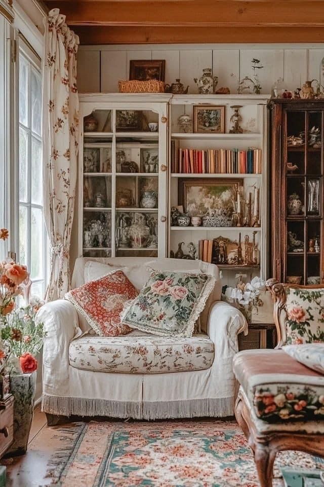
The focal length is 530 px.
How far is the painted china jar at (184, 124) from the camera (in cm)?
434.8
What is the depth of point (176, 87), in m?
4.312
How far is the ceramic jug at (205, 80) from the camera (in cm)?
432.8
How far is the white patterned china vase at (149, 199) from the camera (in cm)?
419.9
